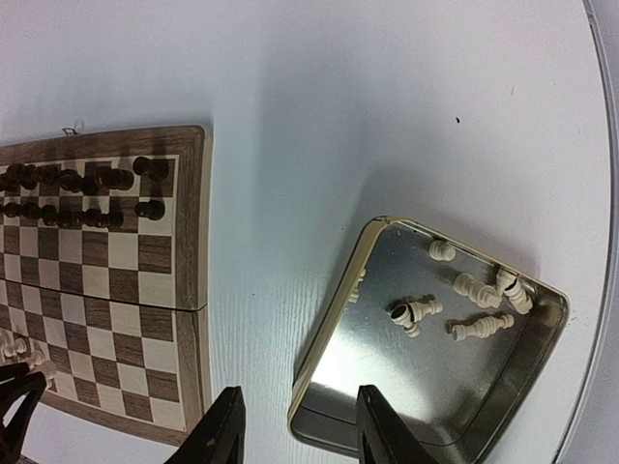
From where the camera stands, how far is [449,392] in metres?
0.265

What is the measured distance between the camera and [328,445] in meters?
0.218

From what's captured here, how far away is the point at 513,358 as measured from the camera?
25.4 centimetres

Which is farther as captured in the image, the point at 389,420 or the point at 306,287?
the point at 306,287

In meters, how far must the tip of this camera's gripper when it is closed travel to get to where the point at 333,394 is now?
0.200

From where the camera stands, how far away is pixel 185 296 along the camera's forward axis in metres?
0.245

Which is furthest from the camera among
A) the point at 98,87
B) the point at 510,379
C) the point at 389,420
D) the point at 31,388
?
the point at 98,87

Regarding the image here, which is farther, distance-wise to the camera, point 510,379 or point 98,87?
point 98,87

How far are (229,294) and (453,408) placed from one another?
0.236m

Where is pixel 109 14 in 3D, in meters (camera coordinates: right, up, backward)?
(-0.206, 0.232, -0.261)

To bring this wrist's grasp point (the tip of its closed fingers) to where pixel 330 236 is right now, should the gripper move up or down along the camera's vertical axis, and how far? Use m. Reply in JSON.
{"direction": "up", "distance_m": 0.049}

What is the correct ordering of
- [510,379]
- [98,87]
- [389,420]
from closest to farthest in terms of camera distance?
[389,420] < [510,379] < [98,87]

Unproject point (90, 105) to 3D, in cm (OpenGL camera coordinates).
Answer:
(-20.9, 12.5, -26.6)

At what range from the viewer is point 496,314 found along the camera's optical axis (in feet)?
0.841

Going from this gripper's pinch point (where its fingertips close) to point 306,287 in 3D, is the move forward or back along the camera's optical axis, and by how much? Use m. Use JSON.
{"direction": "forward", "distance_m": 0.173}

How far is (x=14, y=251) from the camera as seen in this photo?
0.829 ft

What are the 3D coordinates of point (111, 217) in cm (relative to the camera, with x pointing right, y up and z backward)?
(-15.6, 1.3, -24.1)

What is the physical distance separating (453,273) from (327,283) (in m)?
0.107

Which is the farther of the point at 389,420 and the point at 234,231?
the point at 234,231

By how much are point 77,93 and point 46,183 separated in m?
0.098

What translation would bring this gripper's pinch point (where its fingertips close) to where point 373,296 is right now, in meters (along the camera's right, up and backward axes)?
(0.058, 0.000, -0.169)

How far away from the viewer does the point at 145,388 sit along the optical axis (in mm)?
253

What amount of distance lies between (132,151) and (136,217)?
2.14 inches

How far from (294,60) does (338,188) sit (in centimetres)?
11.7

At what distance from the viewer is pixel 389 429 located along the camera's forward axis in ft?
0.223

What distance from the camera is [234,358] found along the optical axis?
273mm

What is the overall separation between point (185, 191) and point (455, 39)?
273mm
